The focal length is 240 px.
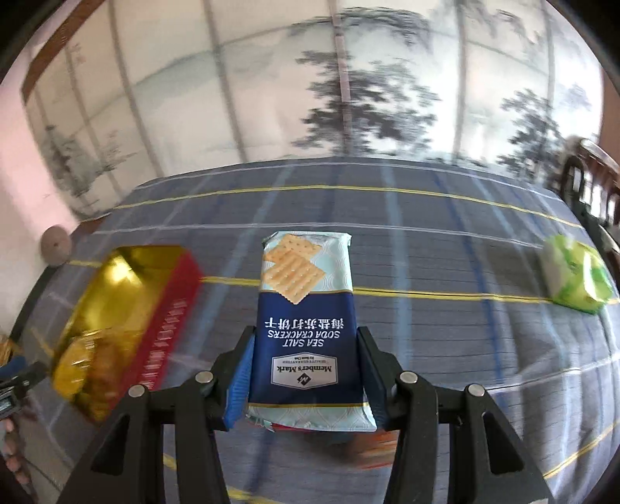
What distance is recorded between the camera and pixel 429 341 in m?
0.193

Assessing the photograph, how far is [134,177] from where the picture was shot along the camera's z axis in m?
1.086

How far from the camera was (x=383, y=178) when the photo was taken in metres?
0.404

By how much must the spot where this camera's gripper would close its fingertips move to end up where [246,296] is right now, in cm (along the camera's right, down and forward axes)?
(-6.7, -0.5, 12.8)

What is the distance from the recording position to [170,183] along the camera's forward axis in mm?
551

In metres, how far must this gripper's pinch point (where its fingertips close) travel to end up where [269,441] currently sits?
0.108

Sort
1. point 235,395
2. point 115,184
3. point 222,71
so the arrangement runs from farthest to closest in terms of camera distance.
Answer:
point 115,184 > point 222,71 > point 235,395

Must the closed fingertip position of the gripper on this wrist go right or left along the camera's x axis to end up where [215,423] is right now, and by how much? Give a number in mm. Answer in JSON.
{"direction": "left", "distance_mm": 30}

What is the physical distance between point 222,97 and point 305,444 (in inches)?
44.40

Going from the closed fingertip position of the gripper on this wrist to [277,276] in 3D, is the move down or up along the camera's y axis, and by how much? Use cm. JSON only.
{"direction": "up", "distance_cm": 3.2}

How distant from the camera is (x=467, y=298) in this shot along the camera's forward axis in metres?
0.215

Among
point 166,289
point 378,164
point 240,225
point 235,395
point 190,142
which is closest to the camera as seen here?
point 235,395

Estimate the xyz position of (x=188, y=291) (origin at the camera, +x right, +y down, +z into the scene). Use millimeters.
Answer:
(-139, 27, 257)

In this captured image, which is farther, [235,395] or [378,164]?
[378,164]

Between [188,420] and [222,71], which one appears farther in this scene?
[222,71]

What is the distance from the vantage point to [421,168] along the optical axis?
0.427 meters

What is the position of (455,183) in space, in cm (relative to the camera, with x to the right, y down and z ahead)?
(29.3, -16.4, 37.7)

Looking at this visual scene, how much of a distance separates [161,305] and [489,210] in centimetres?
49.8

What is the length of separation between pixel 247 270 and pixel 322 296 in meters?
0.180

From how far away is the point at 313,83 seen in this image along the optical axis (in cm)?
69.1

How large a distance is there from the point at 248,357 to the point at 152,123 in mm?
1282

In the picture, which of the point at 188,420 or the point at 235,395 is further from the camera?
the point at 235,395

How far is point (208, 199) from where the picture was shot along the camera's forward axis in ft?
1.432

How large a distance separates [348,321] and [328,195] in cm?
30.5

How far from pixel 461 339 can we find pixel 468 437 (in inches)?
6.92

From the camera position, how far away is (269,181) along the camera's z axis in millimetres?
446

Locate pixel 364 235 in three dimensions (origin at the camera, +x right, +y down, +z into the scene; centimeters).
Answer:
(7.7, -4.2, 30.0)
